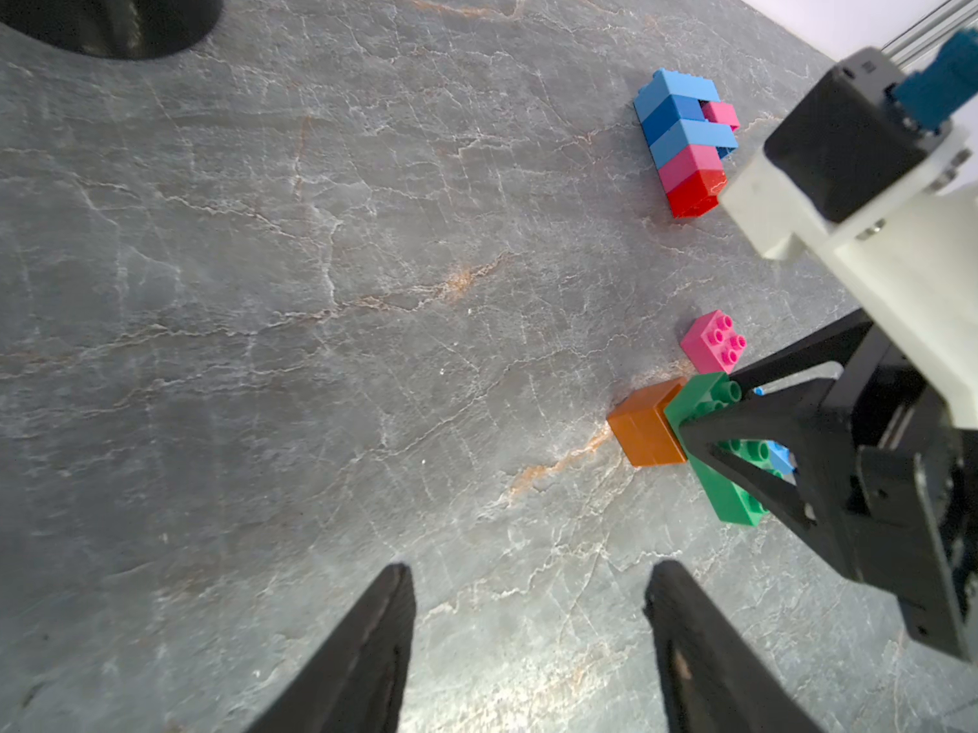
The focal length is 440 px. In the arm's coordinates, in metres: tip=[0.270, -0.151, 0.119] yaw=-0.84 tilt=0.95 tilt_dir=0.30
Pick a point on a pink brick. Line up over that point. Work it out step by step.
Pink brick: pixel (710, 344)
Spot straight below the gripper: (397, 553)
Gap right in the image ≈ 0.188 m
Gap up in the image ≈ 0.114 m
Image right, in the arm's axes = (cos(yaw), sin(yaw)) = (cos(-0.84), sin(-0.84)) = (0.667, -0.745)
Image up, in the arm's axes = (-sin(yaw), cos(yaw)) = (0.745, 0.667)
Move = gap right × image right + gap up × image up = 0.188 × (0.667, -0.745) + 0.114 × (0.745, 0.667) = (0.210, -0.064) m
Goal = tip + move = (0.270, -0.151) + (0.210, -0.064) = (0.480, -0.215) m
Distance to move = √(0.210² + (-0.064)²) = 0.220 m
Already lined up (within 0.02 m)? 0.220 ≥ 0.02, so no
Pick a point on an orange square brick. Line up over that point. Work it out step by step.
Orange square brick: pixel (637, 419)
Spot straight below the gripper: (397, 553)
Gap right in the image ≈ 0.113 m
Gap up in the image ≈ 0.059 m
Image right, in the arm's axes = (cos(yaw), sin(yaw)) = (cos(-0.84), sin(-0.84)) = (0.667, -0.745)
Image up, in the arm's axes = (-sin(yaw), cos(yaw)) = (0.745, 0.667)
Move = gap right × image right + gap up × image up = 0.113 × (0.667, -0.745) + 0.059 × (0.745, 0.667) = (0.119, -0.045) m
Goal = tip + move = (0.270, -0.151) + (0.119, -0.045) = (0.389, -0.196) m
Distance to move = √(0.119² + (-0.045)²) = 0.127 m
Already lined up (within 0.02 m)? 0.127 ≥ 0.02, so no
